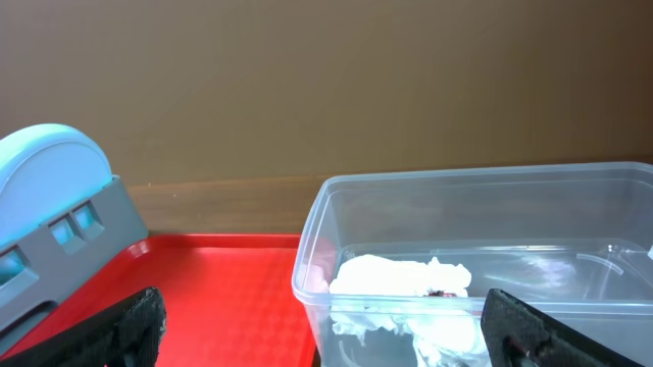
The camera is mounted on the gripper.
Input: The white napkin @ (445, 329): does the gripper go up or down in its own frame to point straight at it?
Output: It's down in the gripper's frame.
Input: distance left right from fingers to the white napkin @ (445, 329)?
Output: For the white napkin @ (445, 329): 7.7cm right.
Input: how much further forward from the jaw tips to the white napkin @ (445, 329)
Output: Roughly 8.0cm.
